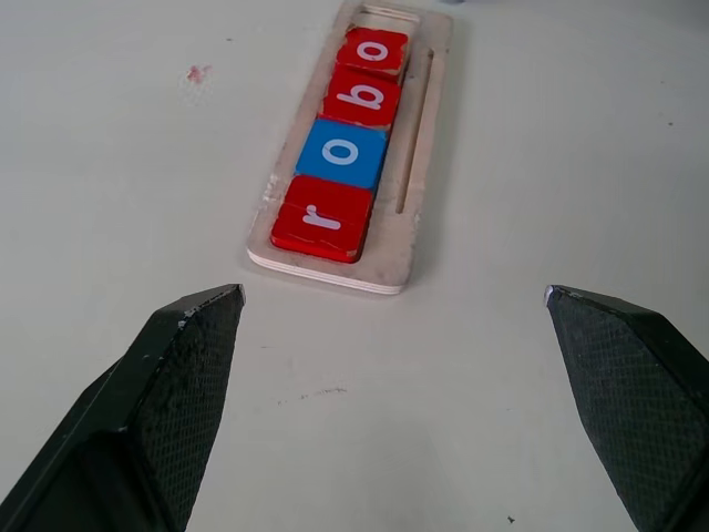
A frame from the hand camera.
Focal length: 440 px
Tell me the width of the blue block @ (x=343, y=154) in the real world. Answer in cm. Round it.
Probably around 3 cm.
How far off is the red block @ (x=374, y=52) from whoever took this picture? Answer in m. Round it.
The depth is 0.20 m.
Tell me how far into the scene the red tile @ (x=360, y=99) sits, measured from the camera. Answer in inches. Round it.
That's 7 in.
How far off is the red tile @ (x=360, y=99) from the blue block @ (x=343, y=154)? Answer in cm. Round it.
Best guess: 3 cm.
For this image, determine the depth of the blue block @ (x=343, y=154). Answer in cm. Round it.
The depth is 17 cm.
